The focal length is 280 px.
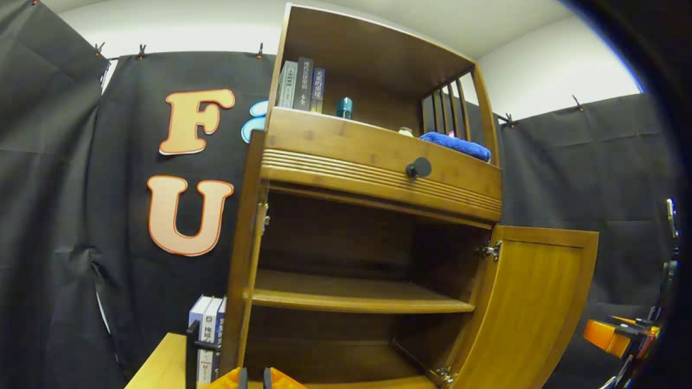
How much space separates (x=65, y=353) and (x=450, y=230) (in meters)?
1.45

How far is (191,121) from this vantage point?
954 millimetres

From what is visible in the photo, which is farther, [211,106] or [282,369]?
[211,106]

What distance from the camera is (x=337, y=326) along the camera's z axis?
0.88m

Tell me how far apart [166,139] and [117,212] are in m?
0.40

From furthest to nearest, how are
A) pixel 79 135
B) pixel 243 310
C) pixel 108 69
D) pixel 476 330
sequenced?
pixel 108 69, pixel 79 135, pixel 476 330, pixel 243 310

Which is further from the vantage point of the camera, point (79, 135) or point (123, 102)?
point (123, 102)

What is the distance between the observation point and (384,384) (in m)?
0.61

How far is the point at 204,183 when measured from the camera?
0.93m

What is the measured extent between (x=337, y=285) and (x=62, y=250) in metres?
0.97

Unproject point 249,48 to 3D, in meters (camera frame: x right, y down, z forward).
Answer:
(-0.380, -0.803, 1.102)

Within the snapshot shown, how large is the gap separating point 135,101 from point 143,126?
0.17 meters

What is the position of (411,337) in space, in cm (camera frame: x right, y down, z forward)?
(26.2, 53.1, 83.6)

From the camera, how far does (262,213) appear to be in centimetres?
44.8

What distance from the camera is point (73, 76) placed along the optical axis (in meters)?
0.60

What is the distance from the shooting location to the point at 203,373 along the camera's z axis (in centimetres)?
53.5

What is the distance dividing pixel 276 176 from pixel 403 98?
82.4cm

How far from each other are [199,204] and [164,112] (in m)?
0.48

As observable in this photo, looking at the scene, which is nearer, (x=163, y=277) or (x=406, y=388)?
(x=406, y=388)

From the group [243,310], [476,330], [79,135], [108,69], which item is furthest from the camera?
[108,69]

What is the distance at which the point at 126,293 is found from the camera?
81.3 centimetres

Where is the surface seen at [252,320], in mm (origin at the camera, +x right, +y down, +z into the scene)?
(-288, 471, 790)

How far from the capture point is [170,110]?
0.94 meters
